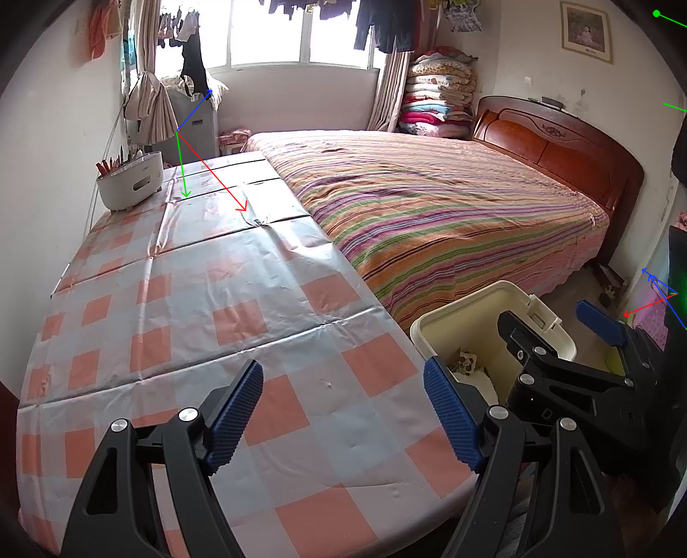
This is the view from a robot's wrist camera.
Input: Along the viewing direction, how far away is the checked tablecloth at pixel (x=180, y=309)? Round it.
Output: About 28 centimeters.
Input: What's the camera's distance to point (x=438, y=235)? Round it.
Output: About 45 centimeters.
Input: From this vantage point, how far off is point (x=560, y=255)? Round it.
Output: About 75 centimeters.
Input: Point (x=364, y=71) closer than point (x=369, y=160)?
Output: No.
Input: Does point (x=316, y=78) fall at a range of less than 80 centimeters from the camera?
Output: No.
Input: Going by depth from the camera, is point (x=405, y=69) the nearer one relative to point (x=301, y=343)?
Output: No.
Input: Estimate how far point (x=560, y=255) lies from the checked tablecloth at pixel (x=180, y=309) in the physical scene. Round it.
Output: About 115 centimeters.
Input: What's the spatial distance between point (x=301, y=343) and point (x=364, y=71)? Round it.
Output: About 313 centimeters.
